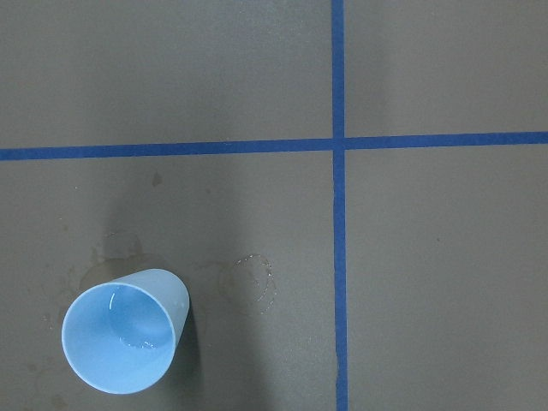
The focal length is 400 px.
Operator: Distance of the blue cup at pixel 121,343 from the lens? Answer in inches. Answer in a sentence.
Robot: The blue cup at pixel 121,343 has a depth from the camera of 12.4 in.
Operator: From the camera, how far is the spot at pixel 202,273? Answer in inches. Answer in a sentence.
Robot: In this image, the depth of the spot at pixel 202,273 is roughly 13.5 in.
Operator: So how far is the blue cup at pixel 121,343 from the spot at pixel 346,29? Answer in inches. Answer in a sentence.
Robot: A string stretched from the blue cup at pixel 121,343 to the spot at pixel 346,29 would measure 12.3 in.
